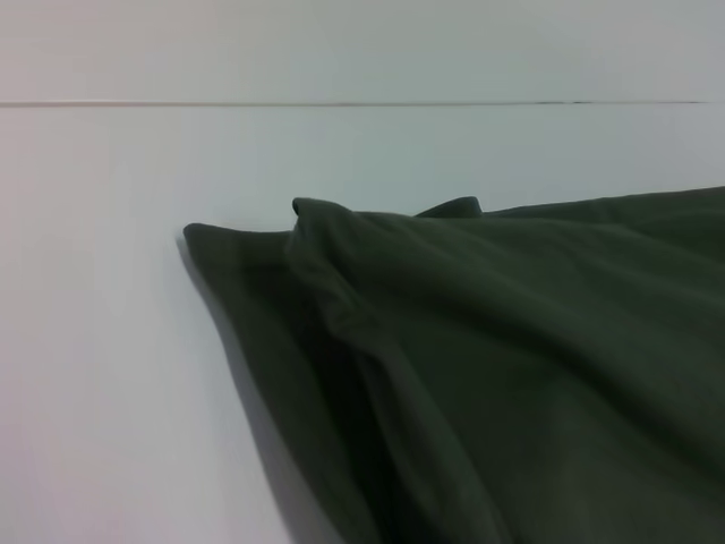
Between pixel (x=497, y=43) and pixel (x=186, y=150), the one more in the foreground is pixel (x=186, y=150).
In camera coordinates, pixel (x=644, y=154) has a depth of 0.439 metres.
The camera's distance to pixel (x=23, y=449) comes out to 0.213 metres.
Pixel (x=579, y=343) is at a depth of 0.288 metres.
From pixel (x=497, y=43) to pixel (x=579, y=343) it is 0.276 metres.
The range from the camera to pixel (x=172, y=257) is 0.279 metres.
The distance from the camera to pixel (x=670, y=427) is 0.285 metres.
